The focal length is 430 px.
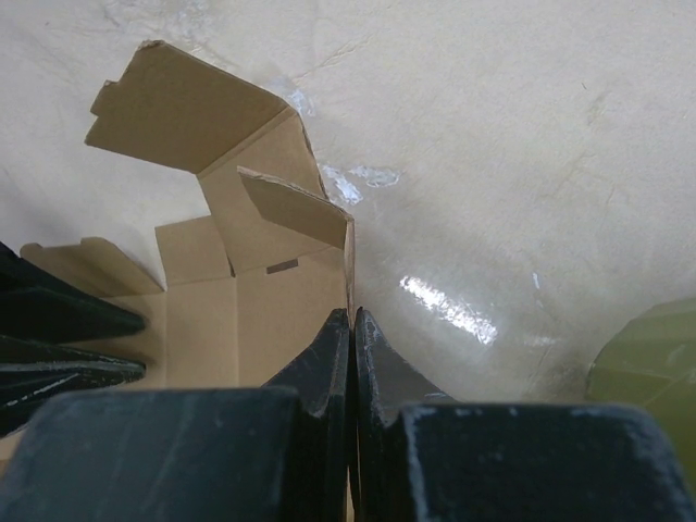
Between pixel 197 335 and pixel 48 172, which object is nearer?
pixel 197 335

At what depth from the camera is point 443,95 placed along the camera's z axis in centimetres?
28.0

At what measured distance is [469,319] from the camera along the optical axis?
256 mm

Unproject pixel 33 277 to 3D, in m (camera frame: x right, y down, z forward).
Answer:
(-0.169, 0.005, 0.221)

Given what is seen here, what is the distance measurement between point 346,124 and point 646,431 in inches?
10.90

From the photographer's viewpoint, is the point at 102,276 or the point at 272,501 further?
the point at 102,276

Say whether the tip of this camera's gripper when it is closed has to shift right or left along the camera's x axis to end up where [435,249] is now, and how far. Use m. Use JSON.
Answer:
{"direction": "right", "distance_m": 0.050}

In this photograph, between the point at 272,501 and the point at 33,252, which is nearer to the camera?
the point at 272,501

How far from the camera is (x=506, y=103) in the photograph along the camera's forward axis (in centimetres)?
27.4

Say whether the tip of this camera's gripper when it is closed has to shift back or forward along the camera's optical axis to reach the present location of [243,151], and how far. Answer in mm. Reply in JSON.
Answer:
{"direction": "forward", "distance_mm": 66}

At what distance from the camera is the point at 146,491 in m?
0.029

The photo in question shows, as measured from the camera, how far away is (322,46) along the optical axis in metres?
0.296

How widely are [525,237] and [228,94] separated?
0.184 m

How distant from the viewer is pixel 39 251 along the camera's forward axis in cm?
27.1

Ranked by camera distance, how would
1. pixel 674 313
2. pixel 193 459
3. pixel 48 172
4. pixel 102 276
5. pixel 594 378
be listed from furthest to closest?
pixel 48 172
pixel 102 276
pixel 594 378
pixel 674 313
pixel 193 459

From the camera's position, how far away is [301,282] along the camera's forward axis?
8.90 inches

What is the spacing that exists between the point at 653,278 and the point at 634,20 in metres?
0.168

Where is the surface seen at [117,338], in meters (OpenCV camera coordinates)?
(-0.154, 0.046, 0.274)

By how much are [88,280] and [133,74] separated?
16.5 centimetres

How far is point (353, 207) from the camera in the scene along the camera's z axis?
0.905 ft

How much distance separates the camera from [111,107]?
0.174 m

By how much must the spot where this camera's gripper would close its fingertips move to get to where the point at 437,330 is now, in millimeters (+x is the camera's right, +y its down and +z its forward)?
(50, 20, 108)

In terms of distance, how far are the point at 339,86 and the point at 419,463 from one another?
294mm

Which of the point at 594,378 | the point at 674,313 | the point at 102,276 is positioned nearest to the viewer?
the point at 674,313

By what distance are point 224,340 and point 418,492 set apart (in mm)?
247

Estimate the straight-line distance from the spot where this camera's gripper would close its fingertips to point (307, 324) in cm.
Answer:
7.9

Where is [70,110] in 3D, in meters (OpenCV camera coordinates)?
(-0.214, -0.117, 0.315)
